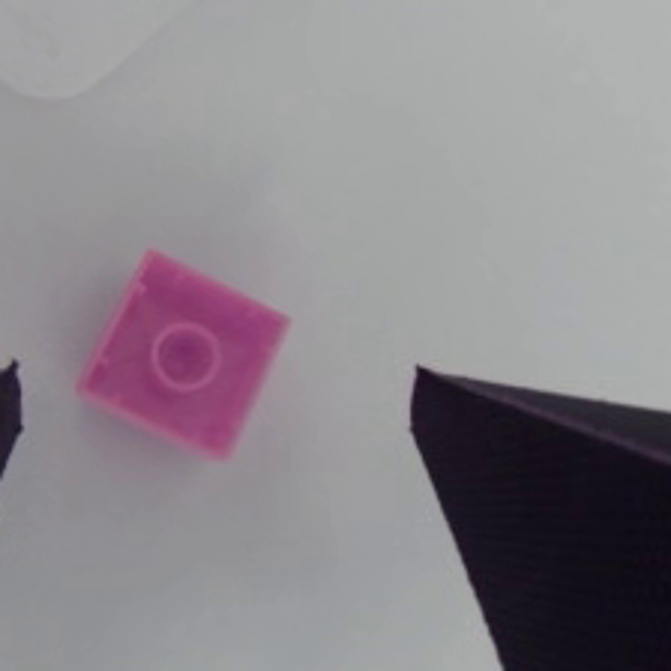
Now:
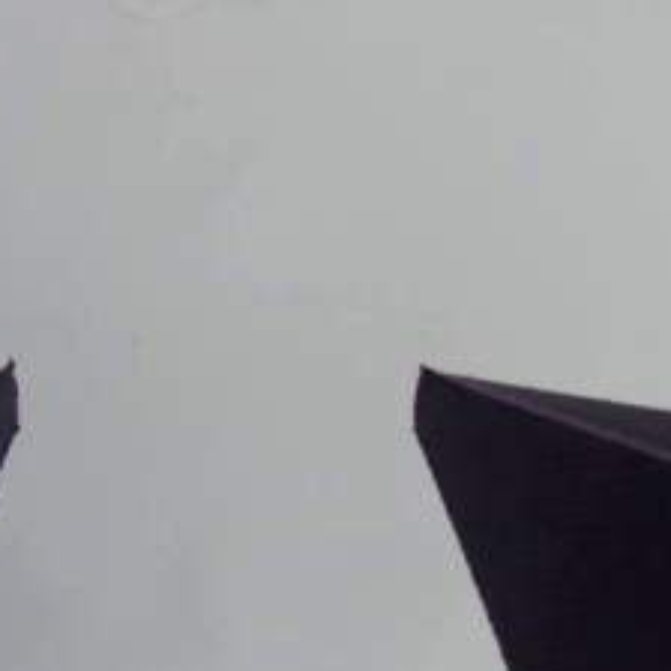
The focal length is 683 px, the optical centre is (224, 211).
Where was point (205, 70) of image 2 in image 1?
[150, 210]
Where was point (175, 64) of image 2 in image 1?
[93, 203]
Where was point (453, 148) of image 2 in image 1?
[580, 311]
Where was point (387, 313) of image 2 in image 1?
[439, 658]
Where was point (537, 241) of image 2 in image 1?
out of view
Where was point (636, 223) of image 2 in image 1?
out of view
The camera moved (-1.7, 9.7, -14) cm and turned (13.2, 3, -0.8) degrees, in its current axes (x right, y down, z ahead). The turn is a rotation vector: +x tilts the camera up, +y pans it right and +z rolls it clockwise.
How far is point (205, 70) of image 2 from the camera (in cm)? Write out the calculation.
In image 1: (150, 210)
Lens distortion: small
With the camera's turn undone = (150, 210) rotated by (-13.2, -3, 0.8) degrees = (110, 369)
Shift in y = 369 - 70 = 299 px
Pixels from centre = 369 - 211 = 158 px
Depth = (focal length * move down - pixels from centre * move ahead) / shift = (683 * 9.7 - 158 * (-14)) / 299 = (6625.1 - (-2212)) / 299 = 8837.1 / 299 = 29.6 cm
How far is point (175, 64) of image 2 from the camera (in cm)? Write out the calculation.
In image 1: (93, 203)
Lens distortion: small
With the camera's turn undone = (93, 203) rotated by (-13.2, -3, 0.8) degrees = (51, 361)
Shift in y = 361 - 64 = 297 px
Pixels from centre = 361 - 211 = 150 px
Depth = (focal length * move down - pixels from centre * move ahead) / shift = (683 * 9.7 - 150 * (-14)) / 297 = (6625.1 - (-2100)) / 297 = 8725.1 / 297 = 29.4 cm
